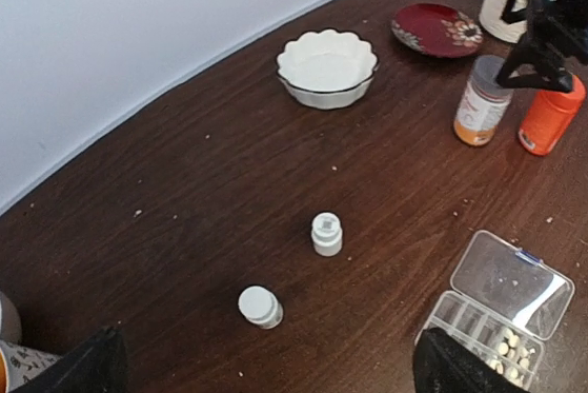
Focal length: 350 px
Is the gripper currently to the right of the orange bottle at pixel column 551, row 112, so that it must move left?
no
What depth does the camera see the small white bottle at pixel column 260, row 306 at, in mm?
Its depth is about 286 mm.
To point my fingers straight at the orange bottle at pixel column 551, row 112, up or down in my image?
Camera frame says up.
Give me the side offset to the small white bottle at pixel column 260, row 306, measured from the fingertips. Give it in mm.
From here, 10 mm left.
